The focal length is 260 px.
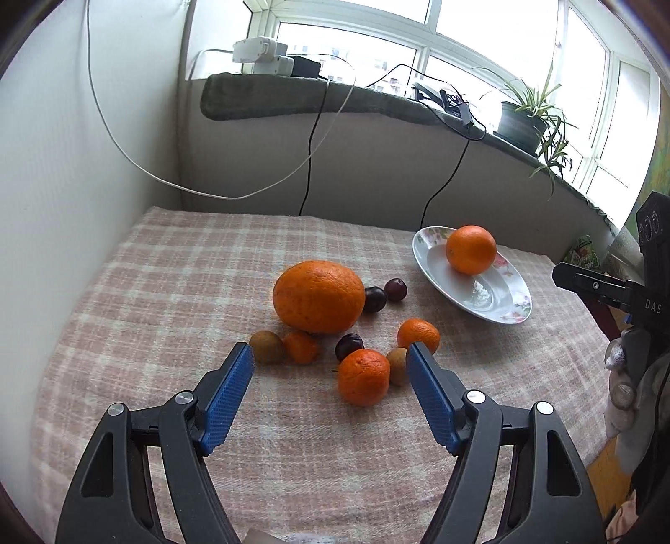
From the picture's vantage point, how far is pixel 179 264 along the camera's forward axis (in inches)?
9.58

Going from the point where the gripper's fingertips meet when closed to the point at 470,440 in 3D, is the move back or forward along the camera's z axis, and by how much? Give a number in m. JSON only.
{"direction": "back", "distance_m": 0.078}

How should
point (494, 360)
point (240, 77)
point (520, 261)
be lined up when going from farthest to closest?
point (520, 261) → point (240, 77) → point (494, 360)

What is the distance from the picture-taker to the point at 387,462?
0.457 ft

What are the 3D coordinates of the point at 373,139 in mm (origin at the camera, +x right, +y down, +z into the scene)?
(76, -243, 398)

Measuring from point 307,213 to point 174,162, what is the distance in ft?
0.911

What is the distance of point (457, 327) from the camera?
25.0cm

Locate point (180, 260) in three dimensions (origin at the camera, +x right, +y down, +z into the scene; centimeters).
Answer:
(-16.4, -1.9, 24.8)

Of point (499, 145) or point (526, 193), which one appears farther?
point (526, 193)

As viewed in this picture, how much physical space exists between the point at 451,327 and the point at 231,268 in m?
0.239

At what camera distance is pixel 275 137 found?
38.3 centimetres

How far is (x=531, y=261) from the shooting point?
1.350 ft

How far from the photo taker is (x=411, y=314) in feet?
0.828

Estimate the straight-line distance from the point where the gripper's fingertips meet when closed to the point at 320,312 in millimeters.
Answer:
48

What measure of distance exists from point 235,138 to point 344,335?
38.2 cm

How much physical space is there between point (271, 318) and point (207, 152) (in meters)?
0.357

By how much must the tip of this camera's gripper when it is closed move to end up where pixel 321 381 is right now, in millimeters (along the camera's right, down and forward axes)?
(-6, 43, 53)

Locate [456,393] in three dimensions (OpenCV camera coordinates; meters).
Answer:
(0.044, 0.039, 0.075)

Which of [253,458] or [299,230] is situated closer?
[253,458]

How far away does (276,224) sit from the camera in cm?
32.5

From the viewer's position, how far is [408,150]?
414 mm

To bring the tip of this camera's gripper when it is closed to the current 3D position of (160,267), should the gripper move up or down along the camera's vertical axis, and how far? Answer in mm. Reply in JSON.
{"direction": "up", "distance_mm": 47}

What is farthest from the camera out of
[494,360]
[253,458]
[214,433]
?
[494,360]

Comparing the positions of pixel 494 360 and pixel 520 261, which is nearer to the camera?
pixel 494 360

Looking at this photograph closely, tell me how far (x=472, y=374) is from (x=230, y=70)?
0.607 metres

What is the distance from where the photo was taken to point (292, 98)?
342 millimetres

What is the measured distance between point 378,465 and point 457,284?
0.767 feet
